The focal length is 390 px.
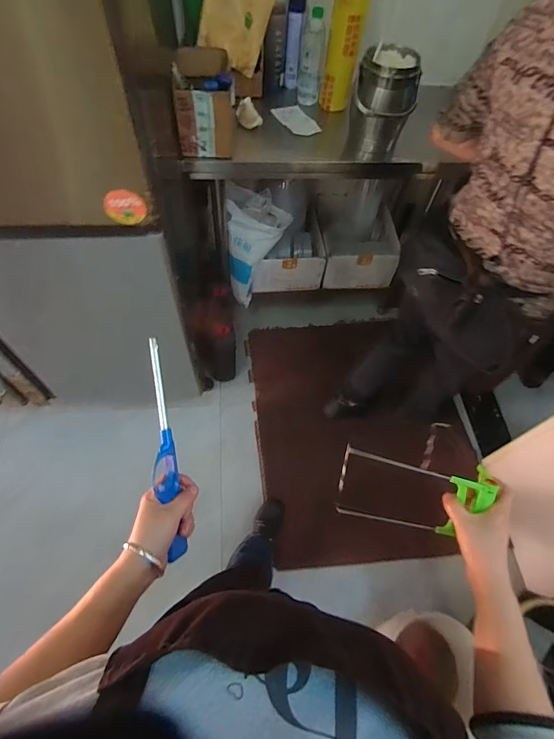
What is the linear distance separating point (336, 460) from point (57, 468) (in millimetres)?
1044

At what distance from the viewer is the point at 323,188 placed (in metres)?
1.550

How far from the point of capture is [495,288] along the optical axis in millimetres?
733

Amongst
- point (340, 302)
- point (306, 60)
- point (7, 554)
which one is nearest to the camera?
point (306, 60)

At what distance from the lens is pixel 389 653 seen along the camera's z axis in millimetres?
275

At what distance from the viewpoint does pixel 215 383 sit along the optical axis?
5.145ft

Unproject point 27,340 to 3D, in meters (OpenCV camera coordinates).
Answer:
(-0.770, -0.088, 1.204)

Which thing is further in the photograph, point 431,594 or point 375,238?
point 375,238

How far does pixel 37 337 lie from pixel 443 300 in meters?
1.174

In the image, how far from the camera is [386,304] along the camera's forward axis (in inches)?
69.77

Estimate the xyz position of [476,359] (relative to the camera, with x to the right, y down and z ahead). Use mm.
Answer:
(424, -21, 828)

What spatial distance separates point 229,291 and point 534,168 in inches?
42.01

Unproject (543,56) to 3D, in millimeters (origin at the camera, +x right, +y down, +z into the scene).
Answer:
(380, -445, 555)

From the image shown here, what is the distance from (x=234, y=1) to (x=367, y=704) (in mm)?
1429

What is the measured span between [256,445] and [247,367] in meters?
0.338

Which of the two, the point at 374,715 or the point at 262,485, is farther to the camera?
the point at 262,485

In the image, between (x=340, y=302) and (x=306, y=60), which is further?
(x=340, y=302)

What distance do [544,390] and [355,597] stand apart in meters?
1.088

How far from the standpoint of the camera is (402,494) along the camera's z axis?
4.487 ft

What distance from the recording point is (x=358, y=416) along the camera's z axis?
140.3cm

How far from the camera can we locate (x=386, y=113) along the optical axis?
3.363 feet

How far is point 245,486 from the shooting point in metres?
1.358

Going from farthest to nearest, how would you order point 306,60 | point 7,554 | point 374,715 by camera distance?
point 7,554 > point 306,60 > point 374,715
